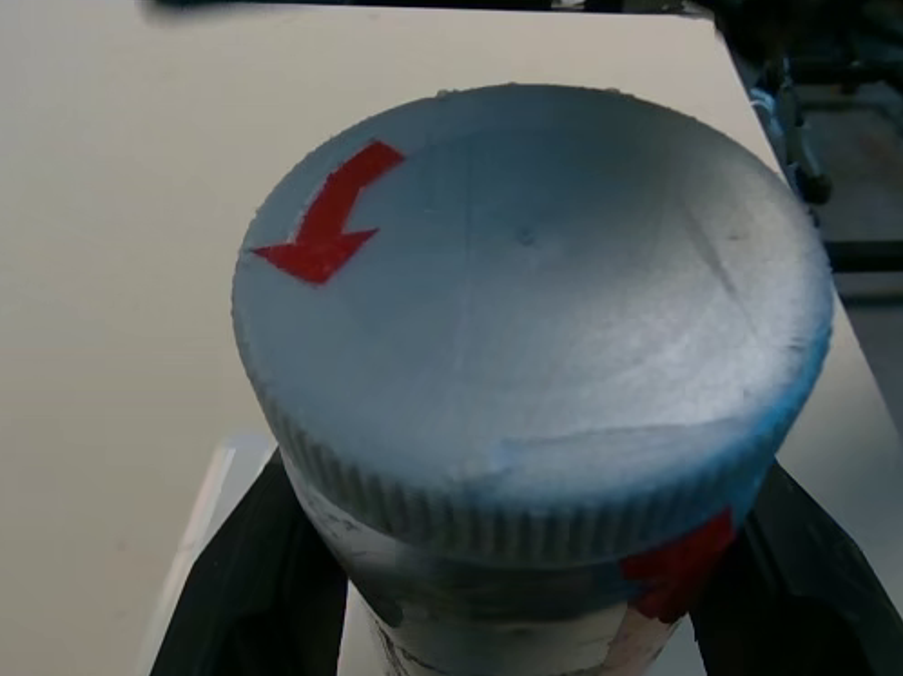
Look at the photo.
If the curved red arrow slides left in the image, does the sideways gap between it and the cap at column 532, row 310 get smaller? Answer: no
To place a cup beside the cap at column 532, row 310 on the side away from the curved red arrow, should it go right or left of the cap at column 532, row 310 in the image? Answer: right
